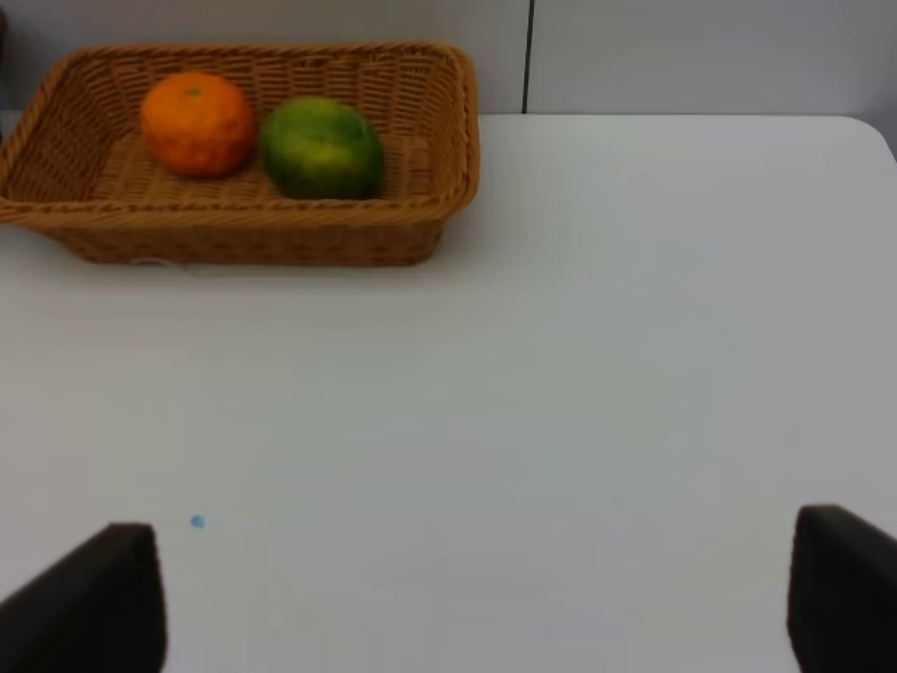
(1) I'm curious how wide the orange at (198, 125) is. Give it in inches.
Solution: 2.8
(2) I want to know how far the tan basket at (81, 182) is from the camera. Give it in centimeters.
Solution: 57.0
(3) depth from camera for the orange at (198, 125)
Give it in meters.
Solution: 0.547
